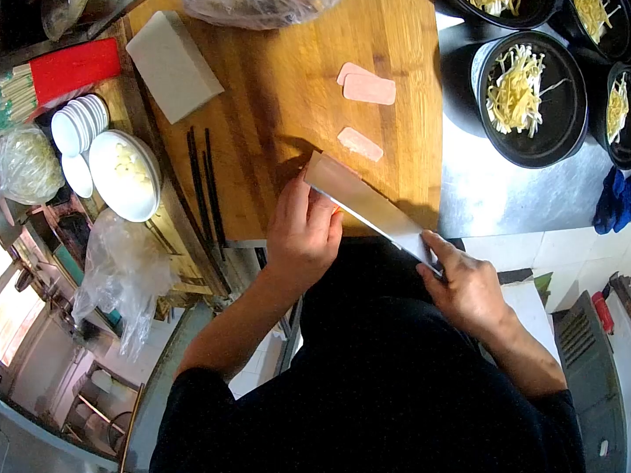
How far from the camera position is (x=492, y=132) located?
0.793ft

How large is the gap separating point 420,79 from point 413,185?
0.15 m

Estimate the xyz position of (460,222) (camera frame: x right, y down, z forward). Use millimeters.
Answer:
(250, -23, 415)

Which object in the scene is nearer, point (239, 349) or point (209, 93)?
point (209, 93)

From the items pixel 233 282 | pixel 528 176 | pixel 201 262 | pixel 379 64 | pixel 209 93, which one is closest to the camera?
pixel 379 64

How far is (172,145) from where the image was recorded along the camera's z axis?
388 millimetres

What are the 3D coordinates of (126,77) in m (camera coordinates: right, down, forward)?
(-0.321, -0.263, 0.309)

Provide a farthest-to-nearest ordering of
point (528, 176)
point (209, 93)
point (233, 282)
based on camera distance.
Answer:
point (233, 282) > point (528, 176) > point (209, 93)

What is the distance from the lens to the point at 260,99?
0.33 m

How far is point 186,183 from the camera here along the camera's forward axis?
434 millimetres

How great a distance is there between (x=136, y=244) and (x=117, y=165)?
0.17 m

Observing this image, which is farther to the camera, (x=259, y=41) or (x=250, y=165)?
(x=250, y=165)

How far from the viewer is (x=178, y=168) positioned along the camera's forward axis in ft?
1.36

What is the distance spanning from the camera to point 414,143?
32.8 cm

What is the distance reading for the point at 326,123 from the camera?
33.6 cm

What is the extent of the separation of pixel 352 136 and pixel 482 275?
0.788ft

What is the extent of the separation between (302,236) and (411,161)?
18.2 centimetres

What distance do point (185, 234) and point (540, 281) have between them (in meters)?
2.01

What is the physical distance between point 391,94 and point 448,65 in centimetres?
10.8

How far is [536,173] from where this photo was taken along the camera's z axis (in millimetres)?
328

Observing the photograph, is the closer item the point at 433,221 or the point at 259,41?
the point at 259,41

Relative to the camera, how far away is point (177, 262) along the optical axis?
565 millimetres

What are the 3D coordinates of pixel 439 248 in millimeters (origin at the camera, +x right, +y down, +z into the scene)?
(149, 15, 302)
